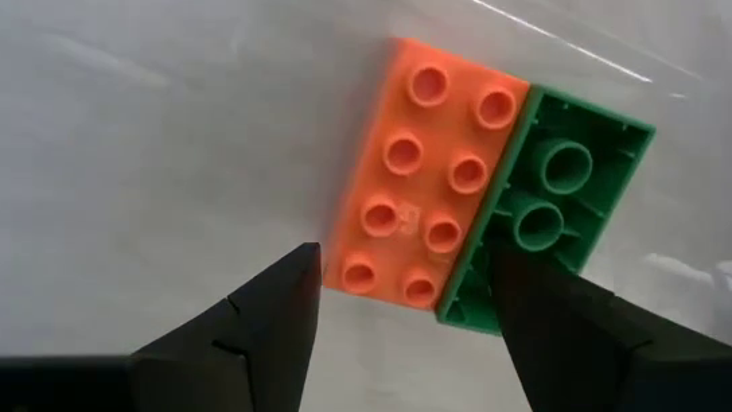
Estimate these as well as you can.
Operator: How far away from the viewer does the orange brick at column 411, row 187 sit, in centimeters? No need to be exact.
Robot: Close to 10 centimeters.
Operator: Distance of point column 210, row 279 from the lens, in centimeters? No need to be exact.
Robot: Maybe 14 centimeters.
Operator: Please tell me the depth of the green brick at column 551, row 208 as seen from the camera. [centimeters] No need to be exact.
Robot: Roughly 9 centimeters.
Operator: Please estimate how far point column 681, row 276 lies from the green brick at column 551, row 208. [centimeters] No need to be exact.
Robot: Around 8 centimeters.
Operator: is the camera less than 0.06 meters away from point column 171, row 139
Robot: No.
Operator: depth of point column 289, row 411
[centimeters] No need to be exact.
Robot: Close to 8 centimeters.
